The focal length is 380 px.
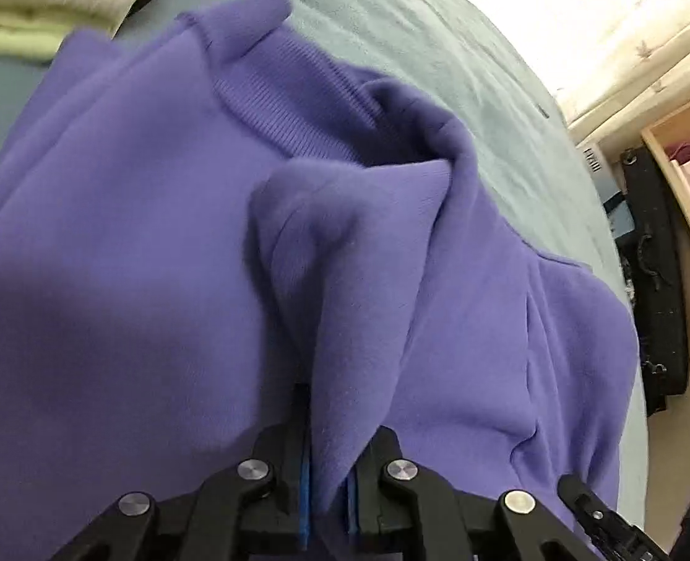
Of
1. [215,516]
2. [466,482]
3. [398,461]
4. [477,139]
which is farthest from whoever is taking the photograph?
[477,139]

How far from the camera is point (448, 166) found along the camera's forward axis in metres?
0.139

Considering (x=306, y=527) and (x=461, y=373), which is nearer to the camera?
(x=306, y=527)

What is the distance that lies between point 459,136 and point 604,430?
20.1 cm

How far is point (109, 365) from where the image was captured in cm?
8.8

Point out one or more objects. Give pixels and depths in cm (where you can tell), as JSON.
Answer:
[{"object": "large purple sweatshirt", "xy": [103, 253], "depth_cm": 9.6}, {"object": "black case", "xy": [654, 278]}]

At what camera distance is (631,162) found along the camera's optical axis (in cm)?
91.3

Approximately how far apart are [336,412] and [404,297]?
3.5cm

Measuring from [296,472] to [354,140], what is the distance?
142mm

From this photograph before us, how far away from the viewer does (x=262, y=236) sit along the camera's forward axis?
0.126 metres

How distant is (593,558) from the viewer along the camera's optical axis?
0.145 feet

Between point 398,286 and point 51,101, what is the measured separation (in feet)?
0.432

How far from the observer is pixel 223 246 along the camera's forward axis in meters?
0.122

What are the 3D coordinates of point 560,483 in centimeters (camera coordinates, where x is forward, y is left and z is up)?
(17.8, -13.1, -11.8)

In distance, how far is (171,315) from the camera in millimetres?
103

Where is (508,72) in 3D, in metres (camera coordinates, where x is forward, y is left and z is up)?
(0.625, -0.327, 0.411)

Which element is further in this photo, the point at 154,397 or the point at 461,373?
the point at 461,373

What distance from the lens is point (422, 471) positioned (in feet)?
0.246
